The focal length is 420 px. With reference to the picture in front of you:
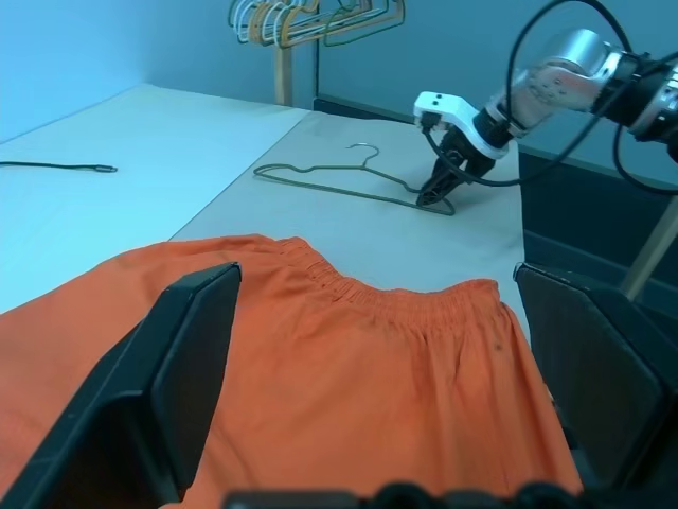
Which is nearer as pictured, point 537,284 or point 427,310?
point 537,284

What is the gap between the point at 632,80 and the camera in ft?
1.199

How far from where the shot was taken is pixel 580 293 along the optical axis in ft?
0.260

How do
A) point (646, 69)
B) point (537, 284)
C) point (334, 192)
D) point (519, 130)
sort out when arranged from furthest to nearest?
1. point (334, 192)
2. point (519, 130)
3. point (646, 69)
4. point (537, 284)

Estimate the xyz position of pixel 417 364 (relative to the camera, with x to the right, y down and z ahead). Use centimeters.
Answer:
(6.0, 8.3, 31.7)

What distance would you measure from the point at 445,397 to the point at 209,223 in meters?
0.340

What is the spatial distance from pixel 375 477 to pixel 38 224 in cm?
47.3

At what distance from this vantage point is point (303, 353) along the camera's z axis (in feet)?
1.063

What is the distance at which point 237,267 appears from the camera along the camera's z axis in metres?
0.103

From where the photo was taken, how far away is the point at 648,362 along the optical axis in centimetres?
6.1

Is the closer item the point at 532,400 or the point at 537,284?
the point at 537,284

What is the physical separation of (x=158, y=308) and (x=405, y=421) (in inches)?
9.68

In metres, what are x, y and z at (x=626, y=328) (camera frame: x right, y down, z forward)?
(0.048, 0.012, 0.068)

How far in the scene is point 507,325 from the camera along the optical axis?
0.348 meters

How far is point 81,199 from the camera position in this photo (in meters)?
0.526

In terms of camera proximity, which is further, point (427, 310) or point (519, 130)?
point (519, 130)

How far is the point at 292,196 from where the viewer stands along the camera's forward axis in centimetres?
55.4

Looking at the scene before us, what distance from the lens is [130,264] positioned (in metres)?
0.350

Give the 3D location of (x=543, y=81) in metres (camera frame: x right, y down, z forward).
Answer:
(0.201, -0.172, 0.401)

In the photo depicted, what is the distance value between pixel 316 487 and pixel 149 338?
22.6 cm

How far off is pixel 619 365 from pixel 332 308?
29.9cm

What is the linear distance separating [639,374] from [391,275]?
37.0cm

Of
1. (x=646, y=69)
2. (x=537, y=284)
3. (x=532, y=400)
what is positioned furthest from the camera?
(x=646, y=69)
